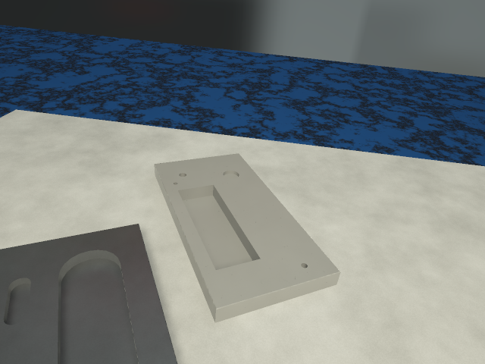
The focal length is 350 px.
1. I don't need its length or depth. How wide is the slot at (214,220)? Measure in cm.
3.8
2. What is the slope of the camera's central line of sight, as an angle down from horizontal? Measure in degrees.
32
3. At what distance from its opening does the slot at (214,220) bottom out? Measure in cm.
1.4
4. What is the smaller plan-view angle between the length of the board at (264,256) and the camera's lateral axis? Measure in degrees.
67
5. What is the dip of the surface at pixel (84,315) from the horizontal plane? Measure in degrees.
0
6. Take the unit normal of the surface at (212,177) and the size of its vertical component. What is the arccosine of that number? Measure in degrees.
0
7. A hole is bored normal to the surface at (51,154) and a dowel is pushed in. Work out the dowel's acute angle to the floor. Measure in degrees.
90
